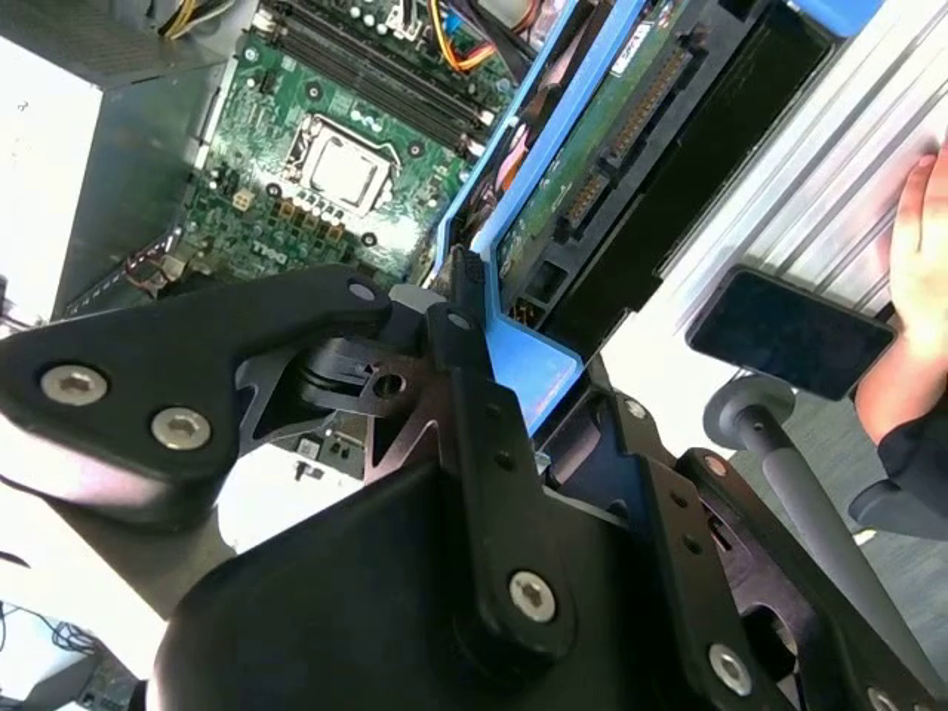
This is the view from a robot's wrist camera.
Operator: Determine the physical width of the black phone. Answer in a sentence.
Robot: I'd estimate 74 millimeters.
Operator: What distance separates the black phone from the camera? Tell me briefly.
Robot: About 473 millimeters.
